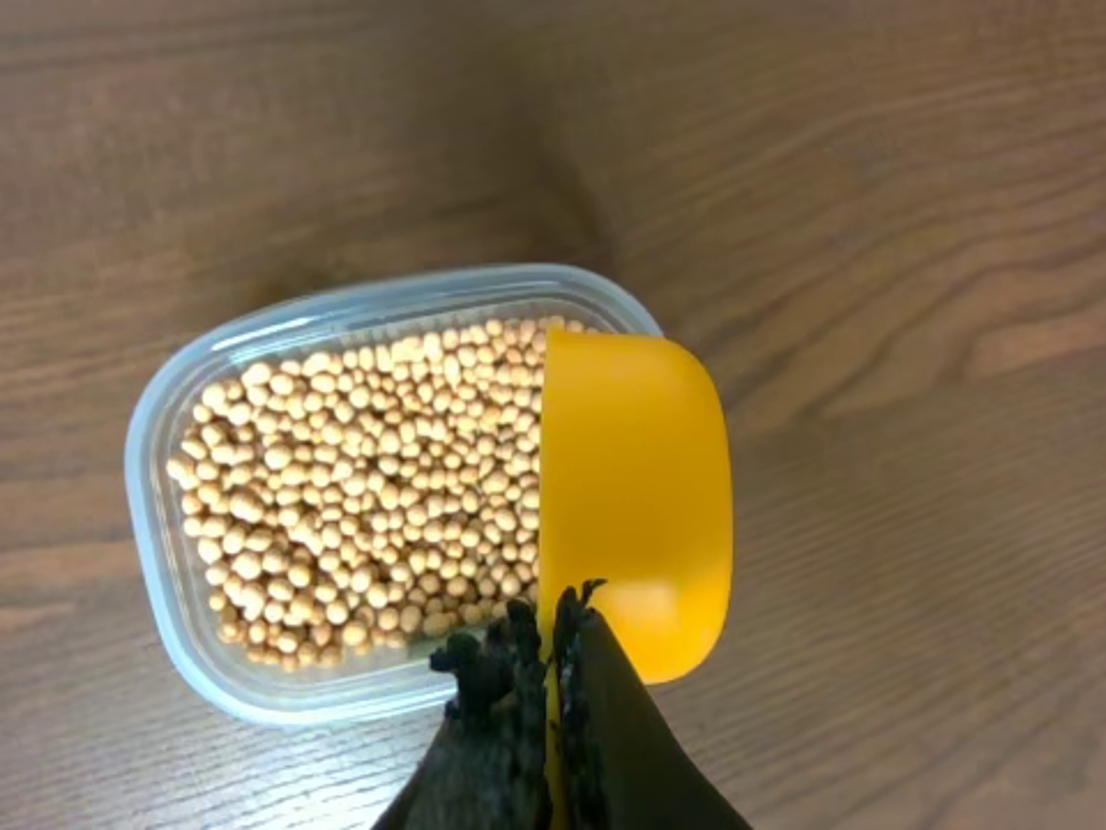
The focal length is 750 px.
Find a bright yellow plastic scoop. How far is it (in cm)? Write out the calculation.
Position in the image: (634, 446)
Endpoints: (541, 506), (730, 509)
Apparent span = sqrt((730 - 541)**2 + (509 - 506)**2) = 189 px
Physical span ~ 3.0 cm
Distance from the camera = focal length * physical span / apparent span = 750 * 3.0 / 189 = 11.9 cm
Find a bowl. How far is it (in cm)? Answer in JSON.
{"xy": [383, 683], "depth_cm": 21.2}
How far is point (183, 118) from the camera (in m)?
0.279
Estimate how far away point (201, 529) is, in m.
0.213
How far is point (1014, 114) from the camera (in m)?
0.324
